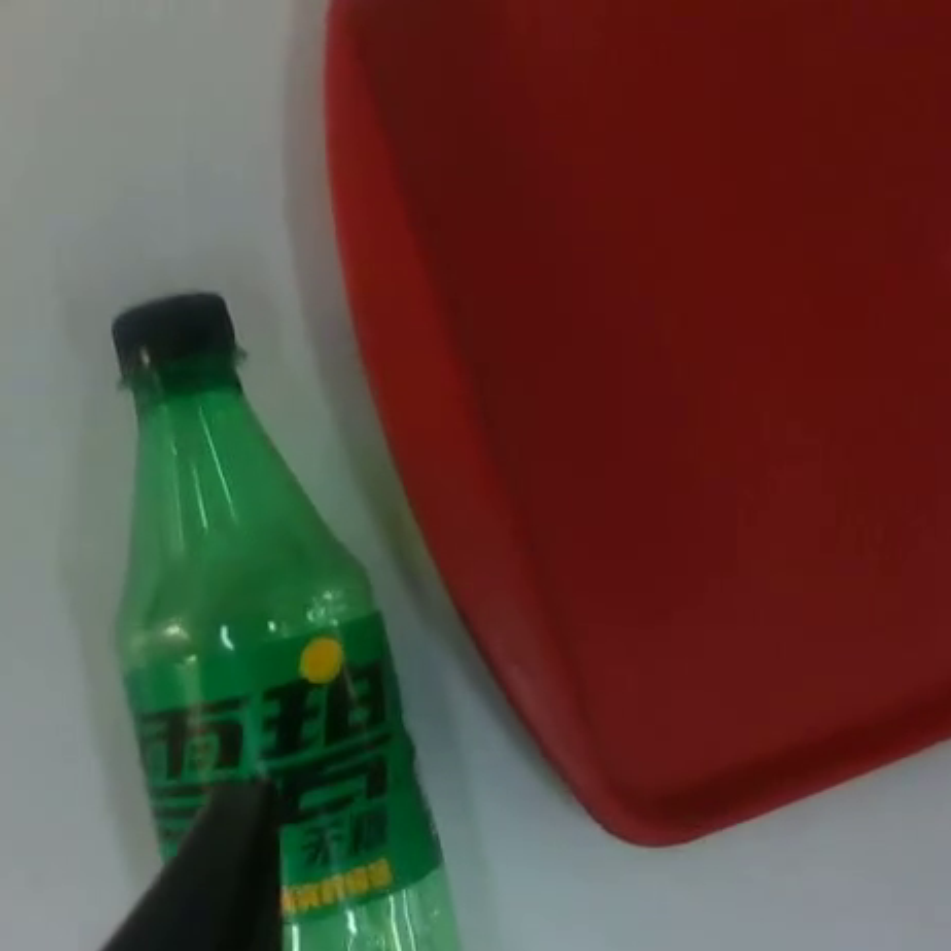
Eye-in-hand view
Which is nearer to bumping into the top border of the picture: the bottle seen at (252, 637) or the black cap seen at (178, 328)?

the black cap

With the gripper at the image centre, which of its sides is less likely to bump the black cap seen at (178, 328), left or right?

right

